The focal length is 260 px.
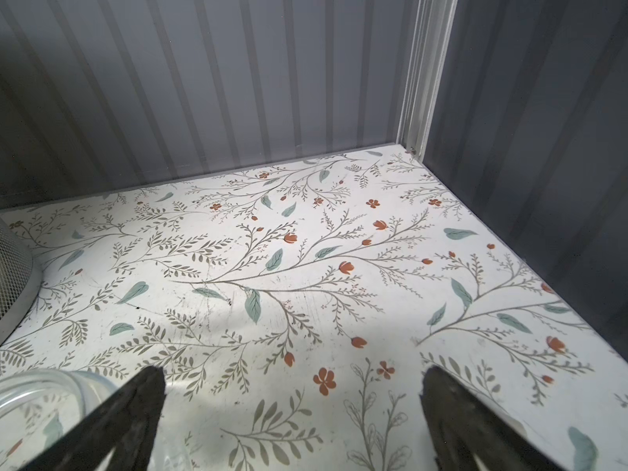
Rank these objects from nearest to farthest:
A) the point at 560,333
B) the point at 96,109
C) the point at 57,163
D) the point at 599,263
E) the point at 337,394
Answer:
the point at 337,394, the point at 560,333, the point at 599,263, the point at 96,109, the point at 57,163

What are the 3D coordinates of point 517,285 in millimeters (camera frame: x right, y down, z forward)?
(183, 42, 255)

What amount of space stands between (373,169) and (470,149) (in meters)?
0.131

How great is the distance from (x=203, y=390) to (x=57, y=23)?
1.433 feet

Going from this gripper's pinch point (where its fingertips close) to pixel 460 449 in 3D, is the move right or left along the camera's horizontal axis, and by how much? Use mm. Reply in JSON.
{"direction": "right", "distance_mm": 51}

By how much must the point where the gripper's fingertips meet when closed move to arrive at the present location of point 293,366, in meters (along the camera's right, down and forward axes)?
(-0.010, 0.046, 0.110)

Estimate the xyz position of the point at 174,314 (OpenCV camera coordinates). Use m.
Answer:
(-0.133, 0.070, 0.242)

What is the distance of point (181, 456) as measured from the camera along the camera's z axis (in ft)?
0.549

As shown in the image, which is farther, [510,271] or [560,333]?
[510,271]

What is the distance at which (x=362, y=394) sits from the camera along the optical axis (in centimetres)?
19.2

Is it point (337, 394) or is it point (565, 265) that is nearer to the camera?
point (337, 394)

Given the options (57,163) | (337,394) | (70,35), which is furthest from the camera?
(57,163)

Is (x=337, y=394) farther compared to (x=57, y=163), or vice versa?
(x=57, y=163)

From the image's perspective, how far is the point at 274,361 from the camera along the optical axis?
0.687 feet

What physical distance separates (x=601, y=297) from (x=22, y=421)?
48.0 cm

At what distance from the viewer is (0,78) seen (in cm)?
31.8

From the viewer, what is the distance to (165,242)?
0.313m

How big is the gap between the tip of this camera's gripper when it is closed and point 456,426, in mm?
51

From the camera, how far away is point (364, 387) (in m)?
0.196

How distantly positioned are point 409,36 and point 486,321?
0.377m

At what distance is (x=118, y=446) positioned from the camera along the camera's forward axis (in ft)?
0.230

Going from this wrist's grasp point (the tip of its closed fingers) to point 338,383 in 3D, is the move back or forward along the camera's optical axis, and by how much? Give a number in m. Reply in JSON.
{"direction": "forward", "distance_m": 0.102}

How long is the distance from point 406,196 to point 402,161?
94 mm

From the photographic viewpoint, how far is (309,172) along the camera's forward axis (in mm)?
417

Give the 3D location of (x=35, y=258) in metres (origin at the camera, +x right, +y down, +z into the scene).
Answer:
(-0.340, 0.026, 0.298)

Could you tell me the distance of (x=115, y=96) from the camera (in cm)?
35.8

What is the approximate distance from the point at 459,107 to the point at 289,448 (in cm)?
43.1
